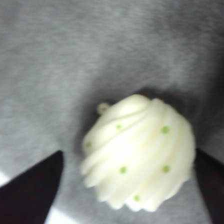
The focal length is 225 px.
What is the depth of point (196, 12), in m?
0.112
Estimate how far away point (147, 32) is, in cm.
11.6
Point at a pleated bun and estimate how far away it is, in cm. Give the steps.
Position in the image: (139, 151)
Opposite edges: (132, 210), (144, 96)
Size in pixels = √((144 - 132)² + (210 - 96)²) = 115 px
Real size ≈ 5.4 cm
Distance from the camera = focal length × real size / size in pixels = 225 × 5.4 / 115 = 10.6 cm
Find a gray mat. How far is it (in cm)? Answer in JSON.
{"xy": [39, 59], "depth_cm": 12.2}
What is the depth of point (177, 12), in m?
0.113
